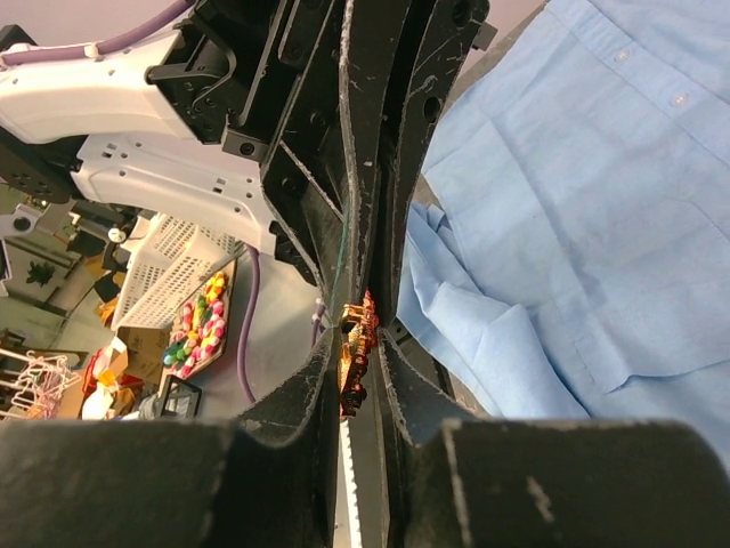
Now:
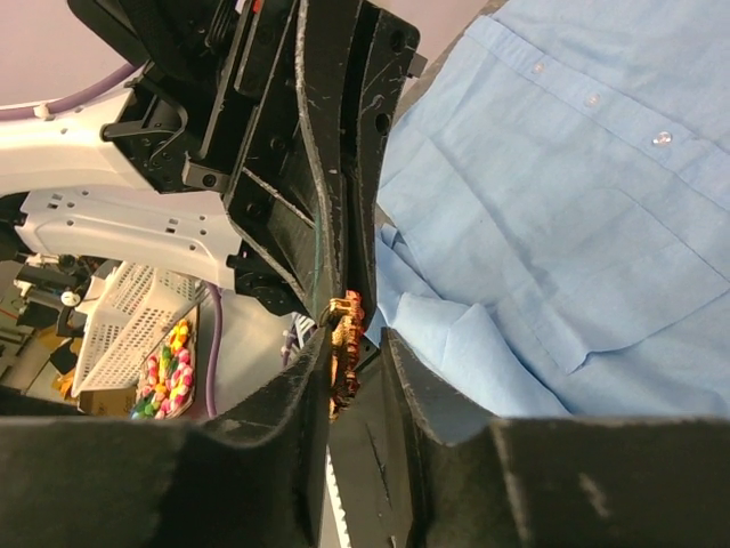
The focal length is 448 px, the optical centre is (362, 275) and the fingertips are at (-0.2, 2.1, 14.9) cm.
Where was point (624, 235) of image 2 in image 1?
[691, 256]
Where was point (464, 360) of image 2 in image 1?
[497, 362]
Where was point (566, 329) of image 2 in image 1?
[610, 345]
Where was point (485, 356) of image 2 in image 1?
[519, 361]
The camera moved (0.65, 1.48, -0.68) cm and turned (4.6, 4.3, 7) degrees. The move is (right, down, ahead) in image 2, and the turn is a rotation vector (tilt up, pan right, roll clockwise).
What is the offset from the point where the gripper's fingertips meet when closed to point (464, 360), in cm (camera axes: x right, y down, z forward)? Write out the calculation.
Match in image 1: (497, 362)
Lens distortion: small
Without the rotation = (497, 362) rotated by (-4.6, -4.3, -7) degrees = (475, 383)
Disparity in y = 383 − 360 = 23 px
Pixels from centre = 383 − 275 = 108 px
Depth = (focal length × move down − pixels from centre × move ahead) ÷ disparity = (448 × 1.48 − 108 × (-0.68)) ÷ 23 = (663.04 − (-73.44)) ÷ 23 = 736.48 ÷ 23 = 32.0 cm
Right of the camera = (x − centre x) × depth ÷ focal length = (464 − 362) × 32.0 ÷ 448 = 7.3 cm
Down from the camera = (y − centre y) × depth ÷ focal length = (360 − 275) × 32.0 ÷ 448 = 6.1 cm
From the fingertips = (right, down, depth) − fingertips = (7.3, 6.1, 32.0) − (-0.2, 2.1, 14.9) = (7.5, 4.0, 17.1) cm
Would closing now pinch that exact spot? no
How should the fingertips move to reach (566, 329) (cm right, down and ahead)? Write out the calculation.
Match in image 1: (610, 345)
Lens distortion: small
Without the rotation = (610, 345) rotated by (-4.6, -4.3, -7) degrees = (579, 351)
Disparity in y = 351 − 329 = 22 px
Pixels from centre = 351 − 275 = 76 px
Depth = (focal length × move down − pixels from centre × move ahead) ÷ disparity = (448 × 1.48 − 76 × (-0.68)) ÷ 22 = (663.04 − (-51.68)) ÷ 22 = 714.72 ÷ 22 = 32.5 cm
Right of the camera = (x − centre x) × depth ÷ focal length = (566 − 362) × 32.5 ÷ 448 = 14.8 cm
Down from the camera = (y − centre y) × depth ÷ focal length = (329 − 275) × 32.5 ÷ 448 = 3.9 cm
From the fingertips = (right, down, depth) − fingertips = (14.8, 3.9, 32.5) − (-0.2, 2.1, 14.9) = (15.0, 1.8, 17.6) cm
Would closing now pinch that exact spot? no
